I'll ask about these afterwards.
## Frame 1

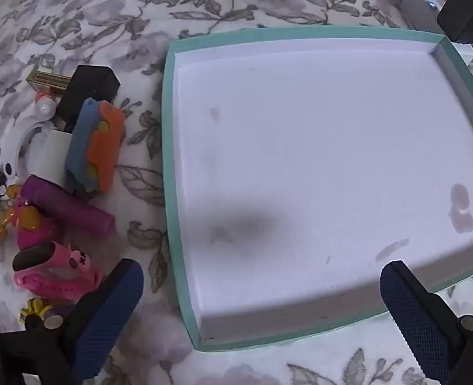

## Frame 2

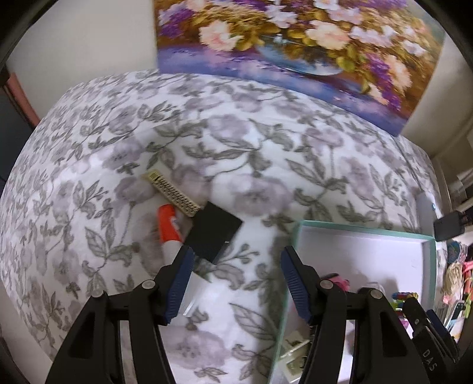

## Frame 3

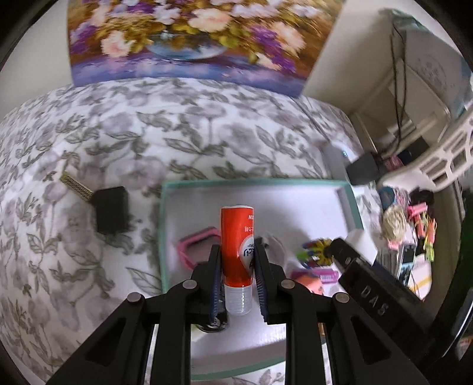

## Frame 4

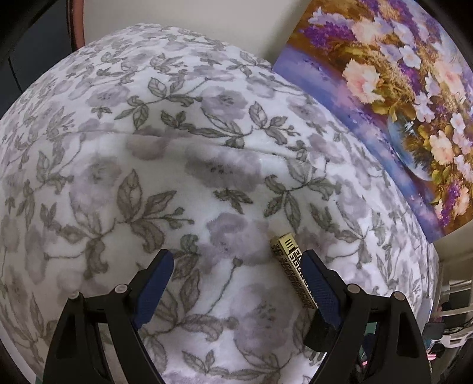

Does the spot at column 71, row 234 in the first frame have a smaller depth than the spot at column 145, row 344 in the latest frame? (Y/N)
N

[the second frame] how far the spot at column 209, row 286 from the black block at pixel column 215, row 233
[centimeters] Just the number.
6.0

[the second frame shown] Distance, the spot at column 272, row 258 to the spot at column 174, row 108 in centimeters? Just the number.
28.4

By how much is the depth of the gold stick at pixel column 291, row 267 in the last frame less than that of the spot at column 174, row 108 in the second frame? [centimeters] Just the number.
12.7

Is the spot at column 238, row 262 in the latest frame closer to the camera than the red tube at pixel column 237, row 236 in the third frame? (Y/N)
N

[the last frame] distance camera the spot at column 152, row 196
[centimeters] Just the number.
15.5

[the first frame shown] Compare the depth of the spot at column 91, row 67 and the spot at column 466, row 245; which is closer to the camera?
spot at column 466, row 245

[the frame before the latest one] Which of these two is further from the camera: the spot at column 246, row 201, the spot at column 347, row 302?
spot at column 246, row 201

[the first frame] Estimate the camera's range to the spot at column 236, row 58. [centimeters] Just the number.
24.2

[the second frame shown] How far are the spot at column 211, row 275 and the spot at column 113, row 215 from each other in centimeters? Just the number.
14.9

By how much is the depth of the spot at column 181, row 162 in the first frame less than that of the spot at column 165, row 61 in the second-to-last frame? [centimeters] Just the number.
7.1

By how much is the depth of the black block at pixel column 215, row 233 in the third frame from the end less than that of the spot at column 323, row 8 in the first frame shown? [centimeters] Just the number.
10.0

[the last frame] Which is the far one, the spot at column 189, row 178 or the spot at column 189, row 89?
spot at column 189, row 89

